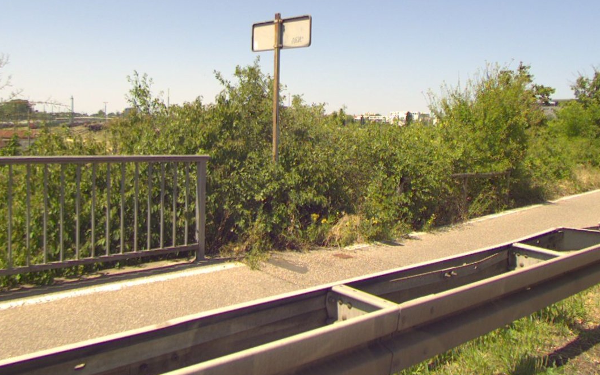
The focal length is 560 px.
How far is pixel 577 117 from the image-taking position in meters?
27.2

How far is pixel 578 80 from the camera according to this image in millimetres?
41741

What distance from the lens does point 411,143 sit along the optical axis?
8540mm

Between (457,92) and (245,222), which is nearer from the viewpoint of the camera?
(245,222)

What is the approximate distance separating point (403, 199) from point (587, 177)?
12423mm

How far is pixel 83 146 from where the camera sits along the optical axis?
5405 millimetres

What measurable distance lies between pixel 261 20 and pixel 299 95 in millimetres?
2917

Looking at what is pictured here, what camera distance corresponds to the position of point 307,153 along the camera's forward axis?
7350 millimetres

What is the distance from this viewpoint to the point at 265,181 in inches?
254

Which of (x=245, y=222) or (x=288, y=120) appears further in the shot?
(x=288, y=120)

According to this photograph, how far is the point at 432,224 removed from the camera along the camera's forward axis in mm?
8361

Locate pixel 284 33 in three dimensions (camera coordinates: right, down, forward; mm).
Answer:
(-179, -1728, 6464)

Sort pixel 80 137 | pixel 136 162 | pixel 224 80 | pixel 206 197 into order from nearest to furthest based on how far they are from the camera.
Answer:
pixel 136 162
pixel 206 197
pixel 80 137
pixel 224 80

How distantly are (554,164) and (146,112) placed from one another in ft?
43.6

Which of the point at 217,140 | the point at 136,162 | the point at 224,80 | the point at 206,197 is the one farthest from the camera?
the point at 224,80

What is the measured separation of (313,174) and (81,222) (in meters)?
2.94

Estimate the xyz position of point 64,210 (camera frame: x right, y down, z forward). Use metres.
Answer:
(-1.91, 0.18, 4.45)

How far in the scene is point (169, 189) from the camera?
5705 millimetres

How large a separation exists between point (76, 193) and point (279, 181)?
7.44ft

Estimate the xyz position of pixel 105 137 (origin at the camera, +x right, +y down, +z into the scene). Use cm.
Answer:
(-233, -58, 655)

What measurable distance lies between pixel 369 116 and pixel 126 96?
12.3 ft

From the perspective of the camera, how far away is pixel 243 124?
24.0ft

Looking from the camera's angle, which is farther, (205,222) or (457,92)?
(457,92)
